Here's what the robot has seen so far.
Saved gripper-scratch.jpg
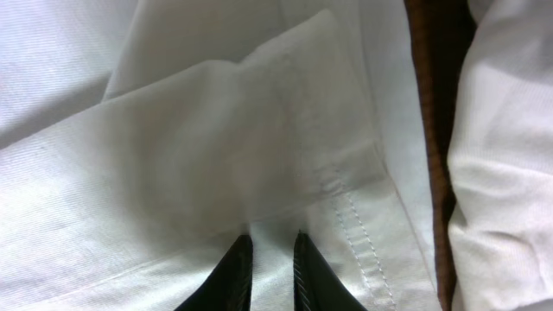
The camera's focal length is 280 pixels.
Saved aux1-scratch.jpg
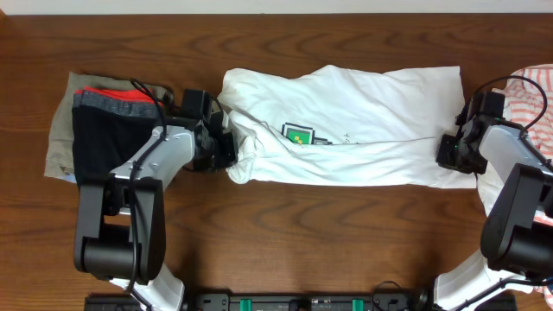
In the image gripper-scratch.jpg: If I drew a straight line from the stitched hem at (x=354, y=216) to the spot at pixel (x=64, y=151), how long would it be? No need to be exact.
Measured point to point, the stitched hem at (x=354, y=216) and the spot at pixel (x=64, y=151) are 93mm apart.

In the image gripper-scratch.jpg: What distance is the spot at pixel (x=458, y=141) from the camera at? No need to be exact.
The camera sees the spot at pixel (x=458, y=141) at a depth of 76mm.

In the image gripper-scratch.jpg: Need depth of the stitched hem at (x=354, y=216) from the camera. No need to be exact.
The range from the camera to the stitched hem at (x=354, y=216) is 94mm.

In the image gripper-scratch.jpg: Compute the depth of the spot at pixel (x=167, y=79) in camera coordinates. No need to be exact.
Seen from the camera, the spot at pixel (x=167, y=79) lies at a depth of 79mm.

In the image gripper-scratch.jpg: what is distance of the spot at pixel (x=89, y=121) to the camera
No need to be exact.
The camera is separated from the spot at pixel (x=89, y=121) by 81mm.

